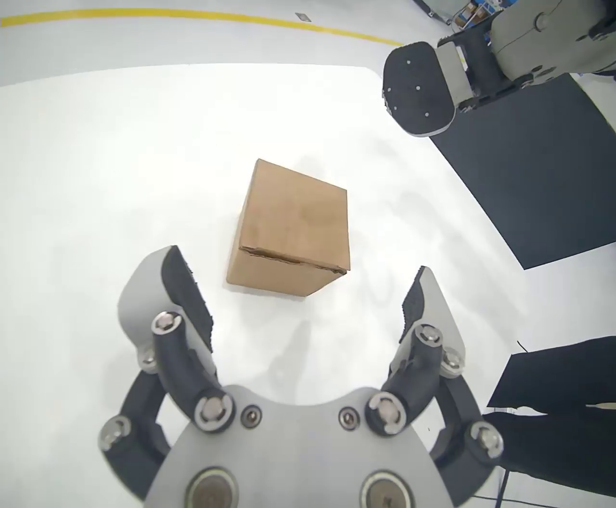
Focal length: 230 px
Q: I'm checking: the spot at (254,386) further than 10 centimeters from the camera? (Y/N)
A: Y
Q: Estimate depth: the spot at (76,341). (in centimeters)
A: 16.0 centimeters, roughly.
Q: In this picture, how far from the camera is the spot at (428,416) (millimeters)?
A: It's roughly 244 millimeters from the lens.
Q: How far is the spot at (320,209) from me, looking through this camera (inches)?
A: About 7.2 inches.
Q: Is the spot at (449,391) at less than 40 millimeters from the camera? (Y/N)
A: N
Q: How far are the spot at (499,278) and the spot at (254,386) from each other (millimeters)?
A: I'd say 439 millimeters.
